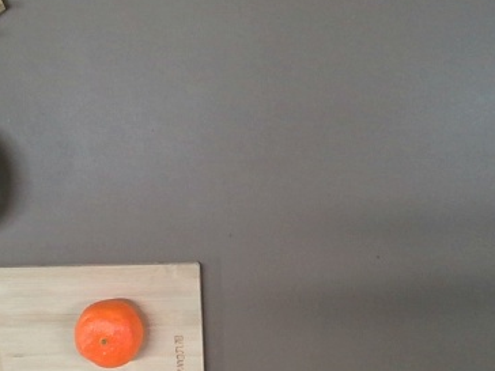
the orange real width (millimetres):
73
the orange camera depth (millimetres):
559
